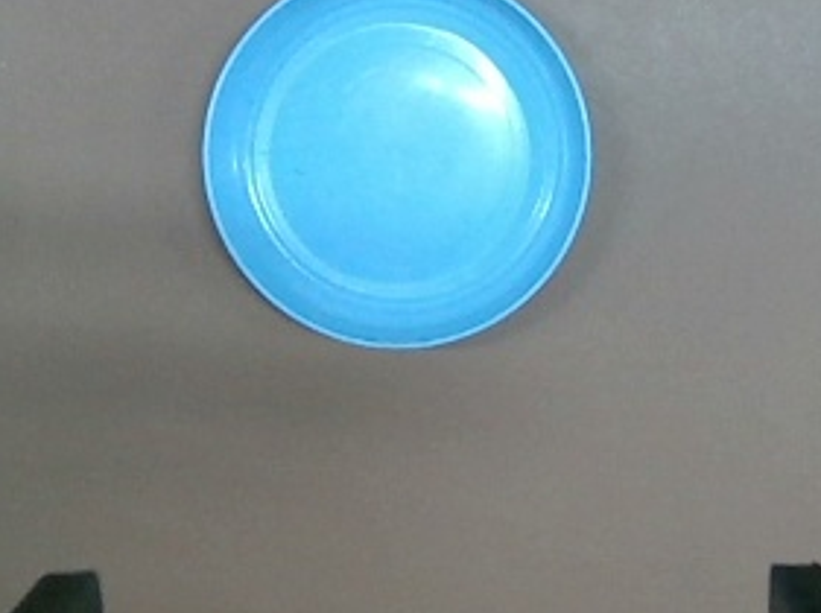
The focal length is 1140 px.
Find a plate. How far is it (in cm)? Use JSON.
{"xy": [398, 121], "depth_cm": 59.3}
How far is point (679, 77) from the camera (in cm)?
60.3
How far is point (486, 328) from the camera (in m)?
0.607
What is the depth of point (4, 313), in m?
0.600
